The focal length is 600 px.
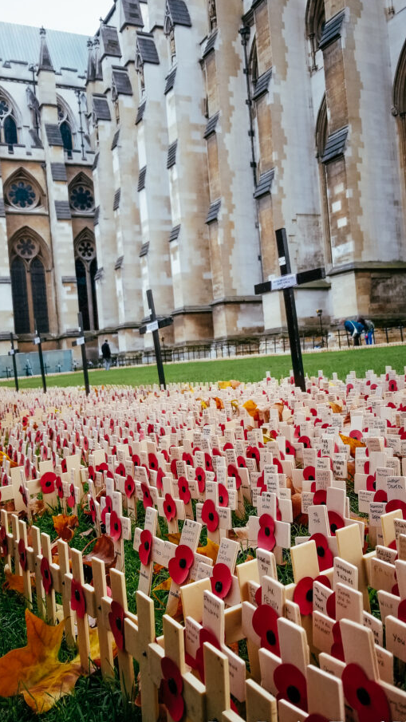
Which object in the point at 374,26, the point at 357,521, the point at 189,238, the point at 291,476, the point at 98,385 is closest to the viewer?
the point at 357,521

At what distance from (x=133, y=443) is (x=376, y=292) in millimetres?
13440

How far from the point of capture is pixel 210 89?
2197cm

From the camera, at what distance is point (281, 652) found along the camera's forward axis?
3.90ft

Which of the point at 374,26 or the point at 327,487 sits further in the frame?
the point at 374,26

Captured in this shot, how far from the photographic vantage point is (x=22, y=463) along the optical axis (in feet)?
13.6

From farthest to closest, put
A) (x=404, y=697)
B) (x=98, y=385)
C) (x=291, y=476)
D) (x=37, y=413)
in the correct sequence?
1. (x=98, y=385)
2. (x=37, y=413)
3. (x=291, y=476)
4. (x=404, y=697)

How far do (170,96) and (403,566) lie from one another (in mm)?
24981

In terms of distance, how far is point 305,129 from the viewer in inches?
756

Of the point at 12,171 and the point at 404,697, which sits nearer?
the point at 404,697

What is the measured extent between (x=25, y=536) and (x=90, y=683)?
70 cm

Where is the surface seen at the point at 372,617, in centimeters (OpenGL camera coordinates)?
(37, -55, -130)

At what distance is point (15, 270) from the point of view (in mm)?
34289

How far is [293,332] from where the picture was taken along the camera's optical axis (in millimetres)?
6178

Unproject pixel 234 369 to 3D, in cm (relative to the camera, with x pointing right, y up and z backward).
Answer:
(64, -18, -1225)

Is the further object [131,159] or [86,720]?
[131,159]

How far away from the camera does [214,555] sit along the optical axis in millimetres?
2174

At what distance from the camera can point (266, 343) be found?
743 inches

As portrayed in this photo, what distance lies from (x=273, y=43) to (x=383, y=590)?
20319 millimetres

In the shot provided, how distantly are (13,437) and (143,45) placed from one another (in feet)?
87.6

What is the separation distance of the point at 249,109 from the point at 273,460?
21382mm

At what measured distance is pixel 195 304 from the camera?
2353 cm

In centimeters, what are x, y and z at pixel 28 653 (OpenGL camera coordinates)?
(-50, -83, -172)
